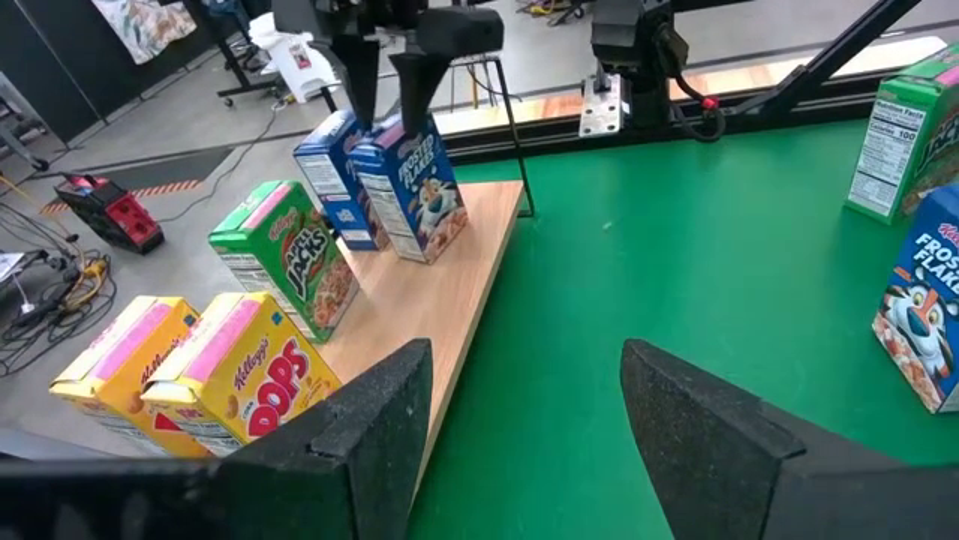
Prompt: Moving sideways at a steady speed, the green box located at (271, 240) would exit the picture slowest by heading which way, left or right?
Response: right

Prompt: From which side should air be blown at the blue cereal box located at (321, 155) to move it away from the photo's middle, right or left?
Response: right

